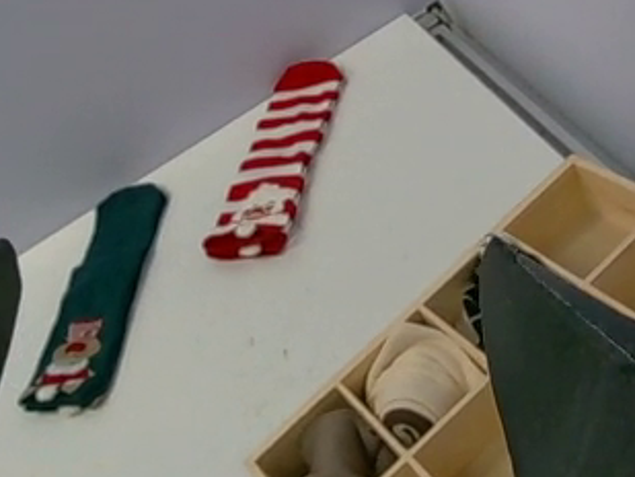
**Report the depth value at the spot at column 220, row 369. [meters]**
The spot at column 220, row 369 appears at a camera distance of 0.662 m.

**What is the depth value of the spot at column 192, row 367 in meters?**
In this image, the depth of the spot at column 192, row 367 is roughly 0.675 m.

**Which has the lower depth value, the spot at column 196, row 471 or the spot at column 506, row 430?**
Measured from the camera, the closer of the spot at column 196, row 471 and the spot at column 506, row 430 is the spot at column 506, row 430.

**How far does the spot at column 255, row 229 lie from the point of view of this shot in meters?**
The distance between the camera and the spot at column 255, row 229 comes out to 0.715 m.

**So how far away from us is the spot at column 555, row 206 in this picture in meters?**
The range from the camera to the spot at column 555, row 206 is 0.579 m.

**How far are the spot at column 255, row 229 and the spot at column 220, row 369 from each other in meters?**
From the spot at column 255, row 229 to the spot at column 220, row 369 it is 0.128 m.

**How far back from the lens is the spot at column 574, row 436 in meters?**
Along the camera's viewing axis, the spot at column 574, row 436 is 0.105 m out.

